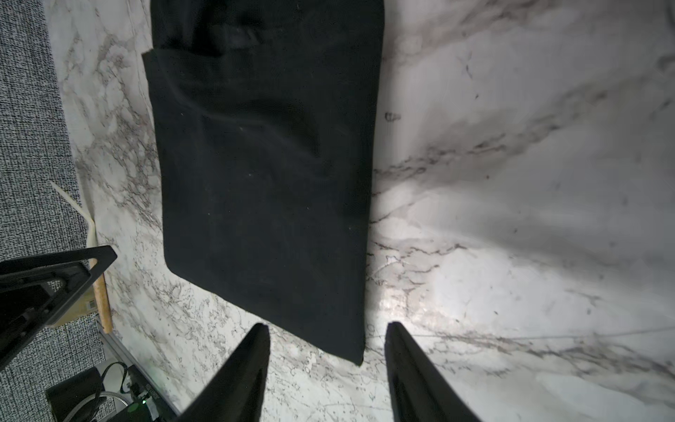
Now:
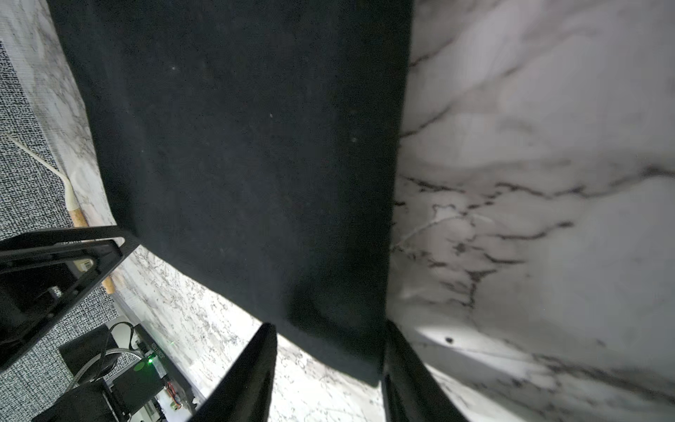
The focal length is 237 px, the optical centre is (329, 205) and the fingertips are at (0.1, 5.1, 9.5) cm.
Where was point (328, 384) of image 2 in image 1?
[327, 382]
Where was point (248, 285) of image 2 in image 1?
[279, 304]
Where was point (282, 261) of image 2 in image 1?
[306, 285]
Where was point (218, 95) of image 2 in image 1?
[276, 193]
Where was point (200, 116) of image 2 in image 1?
[262, 201]
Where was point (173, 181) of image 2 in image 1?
[231, 236]
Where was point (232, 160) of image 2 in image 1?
[279, 228]
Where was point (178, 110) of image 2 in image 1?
[246, 195]
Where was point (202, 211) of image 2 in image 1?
[255, 257]
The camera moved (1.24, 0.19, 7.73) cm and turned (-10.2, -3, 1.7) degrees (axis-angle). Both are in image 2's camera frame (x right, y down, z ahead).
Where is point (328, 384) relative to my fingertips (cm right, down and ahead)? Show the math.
In image 1: (327, 382)
Lens distortion: small
Corrected for the turn = (327, 382) rotated by (10.2, 3, -1.7) degrees = (343, 323)
Parallax in y = 323 - 384 = -61 px
Pixels from centre = 323 - 205 = 118 px
Depth = (focal length · move down - pixels from centre · move ahead) / parallax = (237 · 0.19 - 118 · 7.73) / (-61) = (45.03 - 912.14) / (-61) = -867.11 / (-61) = 14.2 cm
Right of the camera ≈ -0.1 cm
Down from the camera ≈ 10.0 cm
Offset = (right, down, depth) - fingertips = (-0.1, 10.0, 14.2) - (0.1, 5.1, 9.5) = (-0.2, 4.9, 4.7) cm
Would the fingertips close on that exact spot? no
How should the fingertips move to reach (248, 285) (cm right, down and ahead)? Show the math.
In image 1: (279, 304)
Lens distortion: small
Corrected for the turn = (279, 304) rotated by (10.2, 3, -1.7) degrees = (296, 258)
Parallax in x = 296 - 248 = 48 px
Pixels from centre = 296 - 329 = -33 px
Depth = (focal length · move right - pixels from centre · move ahead) / parallax = (237 · 1.24 - (-33) · 7.73) / 48 = (293.88 - (-255.09)) / 48 = 548.97 / 48 = 11.4 cm
Right of the camera ≈ -3.9 cm
Down from the camera ≈ 3.6 cm
Offset = (right, down, depth) - fingertips = (-3.9, 3.6, 11.4) - (0.1, 5.1, 9.5) = (-4.0, -1.5, 1.9) cm
Would the fingertips close on that exact spot? no
